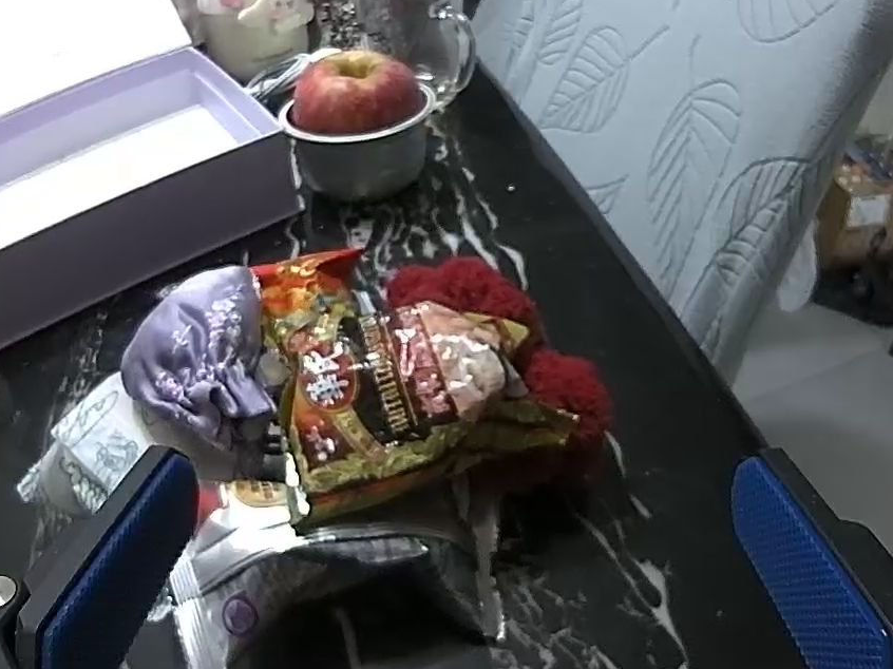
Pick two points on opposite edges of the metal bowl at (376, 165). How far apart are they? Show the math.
True size ≈ 8.0 cm
Edges: (296, 154), (427, 140)
Size in the image = √((427 - 296)² + (154 - 140)²) = 132 px
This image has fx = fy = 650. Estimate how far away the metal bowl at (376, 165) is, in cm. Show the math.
Depth = focal length × true size / size in the image = 650 × 8.0 / 132 = 39.4 cm
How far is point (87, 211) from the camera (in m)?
0.31
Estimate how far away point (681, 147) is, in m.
0.46
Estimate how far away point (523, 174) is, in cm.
42.9
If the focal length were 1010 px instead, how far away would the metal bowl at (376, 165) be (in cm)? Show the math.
Depth = focal length × true size / size in the image = 1010 × 8.0 / 132 = 61.2 cm
